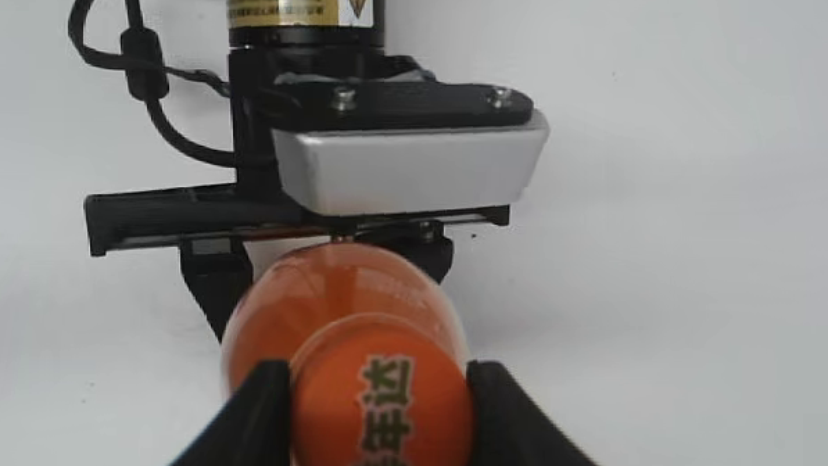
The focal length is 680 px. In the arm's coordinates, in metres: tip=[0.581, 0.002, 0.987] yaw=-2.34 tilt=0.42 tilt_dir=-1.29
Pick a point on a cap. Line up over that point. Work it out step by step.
Cap: at (382, 434)
Where the gripper would land: (382, 419)
Error right in the image: about -0.004 m
Error up in the image: about 0.002 m
Image right, in the arm's axes = (cos(yaw), sin(yaw)) = (cos(-2.34), sin(-2.34)) = (-0.696, -0.718)
Image up, in the arm's axes = (-sin(yaw), cos(yaw)) = (0.718, -0.696)
Move = error right * image right + error up * image up = -0.004 * (-0.696, -0.718) + 0.002 * (0.718, -0.696) = (0.004, 0.001) m
Target = tip + move = (0.581, 0.002) + (0.004, 0.001) = (0.585, 0.003) m
Length of the move = sqrt(0.004^2 + 0.001^2) = 0.004 m
Lined up to begin with (within 0.02 m)? 0.004 < 0.02, so yes
